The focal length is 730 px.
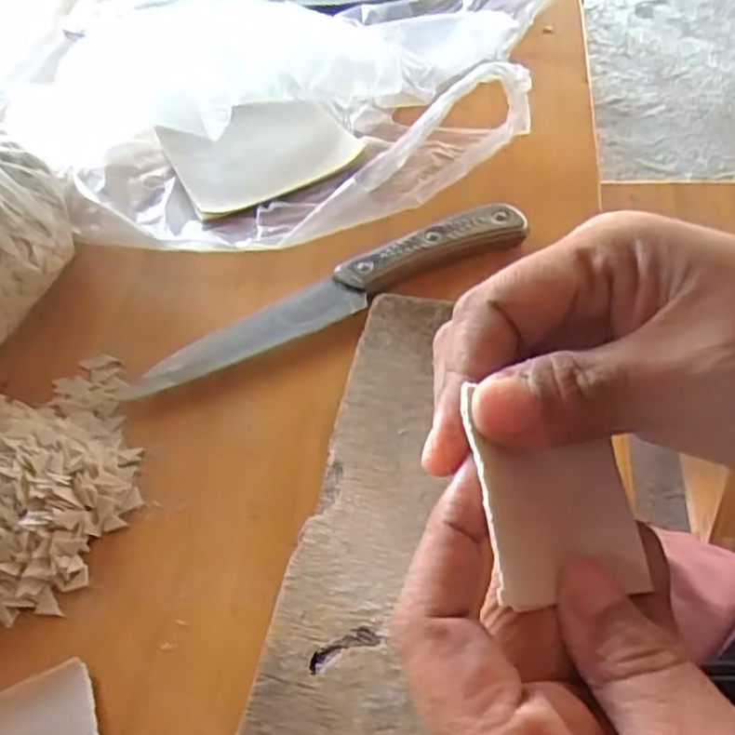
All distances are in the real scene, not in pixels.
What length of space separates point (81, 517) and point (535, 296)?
0.199 m

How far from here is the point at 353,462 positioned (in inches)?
11.10

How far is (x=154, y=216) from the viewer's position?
0.403 meters

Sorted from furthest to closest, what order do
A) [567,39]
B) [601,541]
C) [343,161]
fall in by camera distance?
[567,39] → [343,161] → [601,541]

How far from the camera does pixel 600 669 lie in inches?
5.87

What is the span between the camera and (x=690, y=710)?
0.138 m

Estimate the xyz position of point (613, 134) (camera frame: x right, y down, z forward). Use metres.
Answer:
(0.580, -0.549, 1.720)

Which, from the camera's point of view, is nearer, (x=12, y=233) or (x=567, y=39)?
(x=12, y=233)

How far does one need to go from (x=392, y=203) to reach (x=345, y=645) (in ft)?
0.778

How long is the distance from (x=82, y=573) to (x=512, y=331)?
191mm

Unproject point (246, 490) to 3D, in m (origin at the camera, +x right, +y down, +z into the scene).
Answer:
(-0.049, 0.050, 0.297)

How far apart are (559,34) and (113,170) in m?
0.315

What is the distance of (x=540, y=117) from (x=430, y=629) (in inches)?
14.29

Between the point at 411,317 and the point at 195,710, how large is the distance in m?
0.176

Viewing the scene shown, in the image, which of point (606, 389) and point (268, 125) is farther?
point (268, 125)

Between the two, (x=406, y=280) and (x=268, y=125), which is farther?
(x=268, y=125)

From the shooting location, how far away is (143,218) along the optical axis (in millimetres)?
406

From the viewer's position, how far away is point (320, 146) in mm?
427

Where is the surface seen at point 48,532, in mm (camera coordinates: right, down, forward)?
(-120, 62, 276)

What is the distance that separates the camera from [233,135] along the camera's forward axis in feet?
1.427

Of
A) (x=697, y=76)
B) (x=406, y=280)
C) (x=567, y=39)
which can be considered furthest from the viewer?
(x=697, y=76)

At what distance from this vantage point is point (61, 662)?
251mm

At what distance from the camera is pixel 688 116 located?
5.743 ft
